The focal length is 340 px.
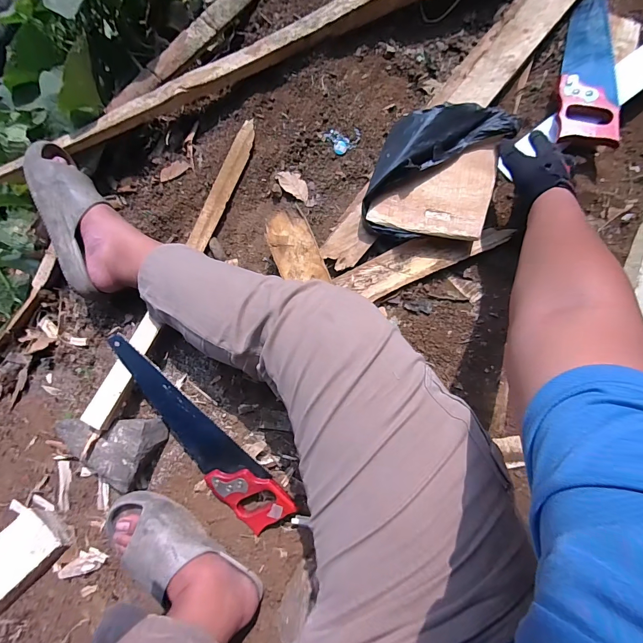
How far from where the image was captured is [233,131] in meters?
0.672

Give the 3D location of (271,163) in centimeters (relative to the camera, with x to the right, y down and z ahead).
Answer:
(-9.5, -30.0, 64.9)

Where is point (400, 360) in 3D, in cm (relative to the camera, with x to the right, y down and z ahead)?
(8.7, 4.3, 37.8)

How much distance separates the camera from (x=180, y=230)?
677mm

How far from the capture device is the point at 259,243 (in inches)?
25.20

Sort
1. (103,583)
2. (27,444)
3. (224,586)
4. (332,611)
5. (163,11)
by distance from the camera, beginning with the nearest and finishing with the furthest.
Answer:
(332,611) < (224,586) < (103,583) < (27,444) < (163,11)

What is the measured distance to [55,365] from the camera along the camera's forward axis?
712 mm

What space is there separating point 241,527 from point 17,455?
517mm

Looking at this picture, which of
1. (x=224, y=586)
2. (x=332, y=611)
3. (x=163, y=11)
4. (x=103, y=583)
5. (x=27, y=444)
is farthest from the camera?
(x=163, y=11)

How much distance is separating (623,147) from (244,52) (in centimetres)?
72.3

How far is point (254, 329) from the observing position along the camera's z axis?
0.443m

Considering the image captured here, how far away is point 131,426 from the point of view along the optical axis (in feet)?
1.891

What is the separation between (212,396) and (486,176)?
59.6cm

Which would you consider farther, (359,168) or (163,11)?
(163,11)

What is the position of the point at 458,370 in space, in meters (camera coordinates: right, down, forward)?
(0.234, 0.083, 0.586)

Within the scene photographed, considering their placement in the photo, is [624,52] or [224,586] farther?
[624,52]

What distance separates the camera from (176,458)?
61.2cm

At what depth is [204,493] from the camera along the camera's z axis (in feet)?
1.928

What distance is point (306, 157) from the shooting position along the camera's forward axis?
645 mm

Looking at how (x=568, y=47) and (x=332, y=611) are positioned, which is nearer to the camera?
(x=332, y=611)

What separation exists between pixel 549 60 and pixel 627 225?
34.9cm

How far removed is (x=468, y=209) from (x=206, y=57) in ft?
2.097

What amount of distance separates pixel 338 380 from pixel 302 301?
0.114 metres
